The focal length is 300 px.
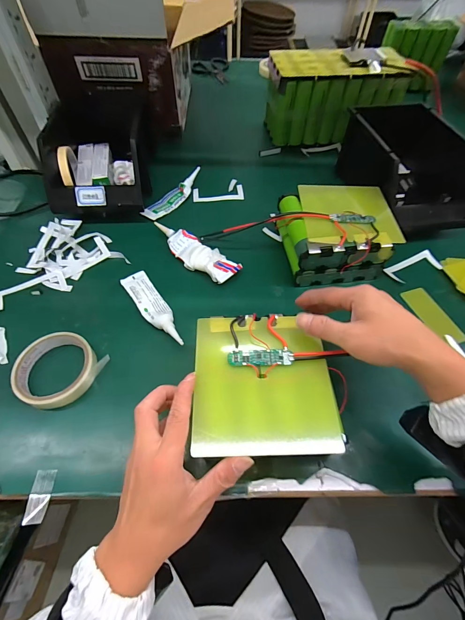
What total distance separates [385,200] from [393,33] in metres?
0.605

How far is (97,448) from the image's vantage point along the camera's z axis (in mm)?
330

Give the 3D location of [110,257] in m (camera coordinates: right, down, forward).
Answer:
(-0.197, -0.085, 0.483)

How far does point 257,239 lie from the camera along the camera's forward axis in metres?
0.512

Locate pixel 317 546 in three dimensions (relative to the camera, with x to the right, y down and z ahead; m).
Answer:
(0.115, 0.321, 0.405)

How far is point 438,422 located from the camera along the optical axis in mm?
258

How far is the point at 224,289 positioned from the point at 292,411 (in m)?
0.227

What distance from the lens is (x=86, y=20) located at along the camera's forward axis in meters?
0.524

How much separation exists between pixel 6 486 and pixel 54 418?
0.073 metres

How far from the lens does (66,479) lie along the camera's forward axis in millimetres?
315

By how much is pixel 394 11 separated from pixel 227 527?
296.5 centimetres

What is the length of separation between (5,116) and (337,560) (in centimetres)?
89.3

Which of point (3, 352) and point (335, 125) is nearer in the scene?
point (3, 352)

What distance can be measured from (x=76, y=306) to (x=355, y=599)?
53.1 centimetres

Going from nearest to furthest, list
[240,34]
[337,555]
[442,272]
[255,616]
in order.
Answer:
[255,616] → [337,555] → [442,272] → [240,34]

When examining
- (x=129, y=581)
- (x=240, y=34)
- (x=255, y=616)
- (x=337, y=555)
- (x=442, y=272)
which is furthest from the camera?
(x=240, y=34)

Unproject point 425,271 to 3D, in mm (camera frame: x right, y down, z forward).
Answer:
(310, -62, 478)

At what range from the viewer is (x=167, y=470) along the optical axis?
24.6cm

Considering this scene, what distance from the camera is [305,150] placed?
67.2 centimetres

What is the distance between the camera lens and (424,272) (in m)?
0.477

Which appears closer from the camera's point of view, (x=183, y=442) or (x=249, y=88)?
(x=183, y=442)

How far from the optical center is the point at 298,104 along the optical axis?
61.4cm

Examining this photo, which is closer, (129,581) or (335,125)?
(129,581)
